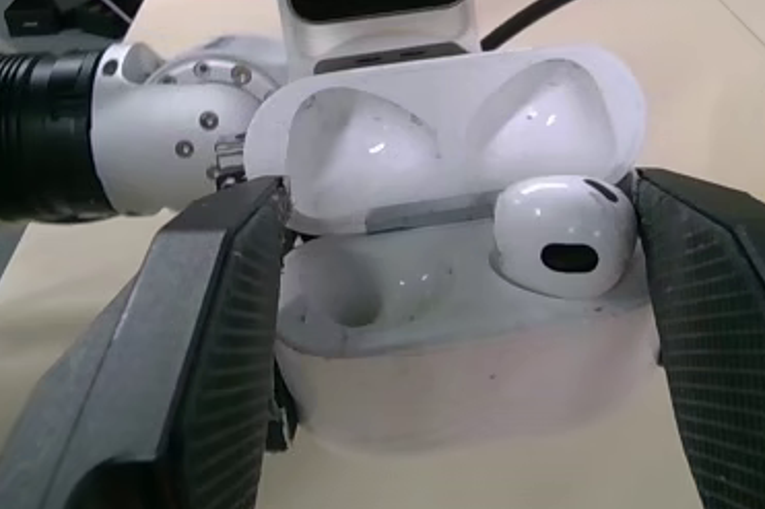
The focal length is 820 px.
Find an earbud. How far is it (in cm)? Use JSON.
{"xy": [563, 229], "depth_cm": 10.1}
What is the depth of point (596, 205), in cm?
10.1
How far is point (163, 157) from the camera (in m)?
0.258
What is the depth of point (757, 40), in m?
0.531
